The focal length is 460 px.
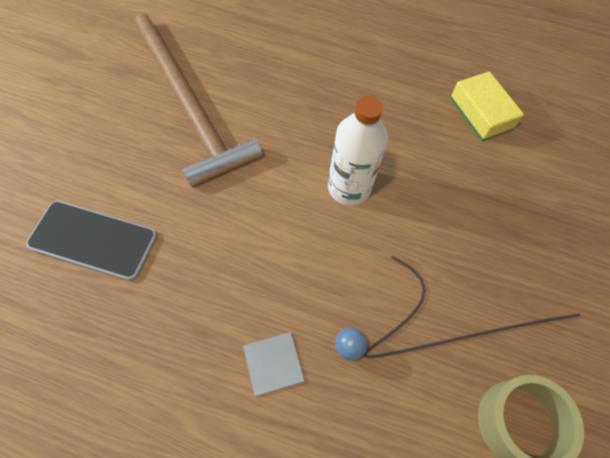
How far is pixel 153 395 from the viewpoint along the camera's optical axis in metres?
0.52

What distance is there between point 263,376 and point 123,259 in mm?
230

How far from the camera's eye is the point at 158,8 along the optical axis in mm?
796

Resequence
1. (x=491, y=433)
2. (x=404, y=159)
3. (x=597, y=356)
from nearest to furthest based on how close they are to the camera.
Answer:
1. (x=491, y=433)
2. (x=597, y=356)
3. (x=404, y=159)

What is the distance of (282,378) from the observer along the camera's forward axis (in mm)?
532

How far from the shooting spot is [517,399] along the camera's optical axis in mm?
535

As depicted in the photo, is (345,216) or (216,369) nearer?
(216,369)

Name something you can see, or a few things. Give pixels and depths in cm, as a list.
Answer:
- tile (273, 364): 53.8 cm
- bottle (357, 153): 53.3 cm
- hammer (195, 115): 66.5 cm

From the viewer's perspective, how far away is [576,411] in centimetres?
48.7

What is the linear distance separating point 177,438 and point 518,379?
1.240 feet

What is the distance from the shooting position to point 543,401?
20.81 inches

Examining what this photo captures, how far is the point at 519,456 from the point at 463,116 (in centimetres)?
47.9

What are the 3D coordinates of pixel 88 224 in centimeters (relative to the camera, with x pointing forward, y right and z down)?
(60.1, -28.4, -0.5)

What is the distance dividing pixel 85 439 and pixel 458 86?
0.68 m

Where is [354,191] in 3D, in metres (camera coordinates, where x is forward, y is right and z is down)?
(0.605, 0.066, -0.050)

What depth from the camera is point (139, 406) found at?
0.52 m

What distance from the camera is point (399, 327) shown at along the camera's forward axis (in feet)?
1.85

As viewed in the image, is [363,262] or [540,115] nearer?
[363,262]
